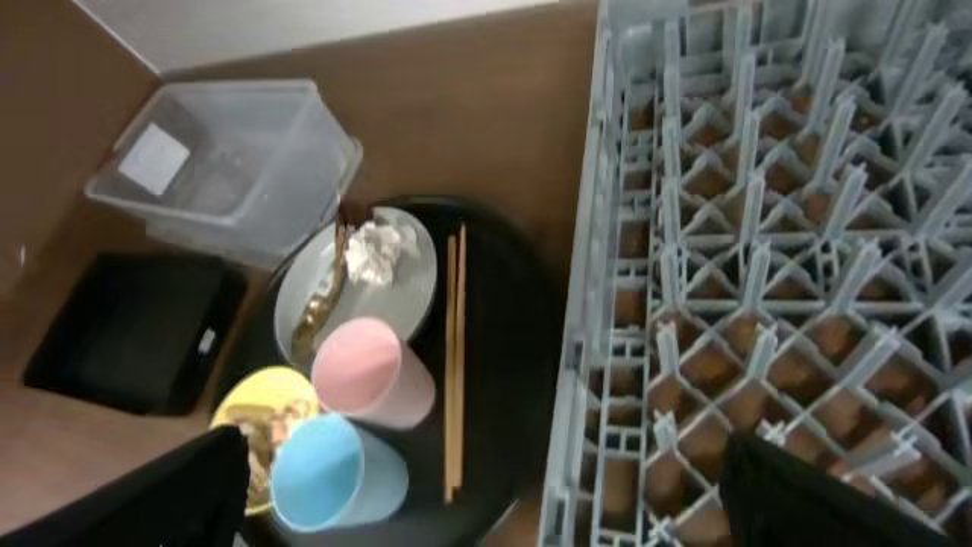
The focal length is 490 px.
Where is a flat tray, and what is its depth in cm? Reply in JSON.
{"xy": [123, 328], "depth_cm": 63.2}
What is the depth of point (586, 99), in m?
0.53
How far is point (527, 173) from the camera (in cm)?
50.8
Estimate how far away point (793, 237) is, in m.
0.36
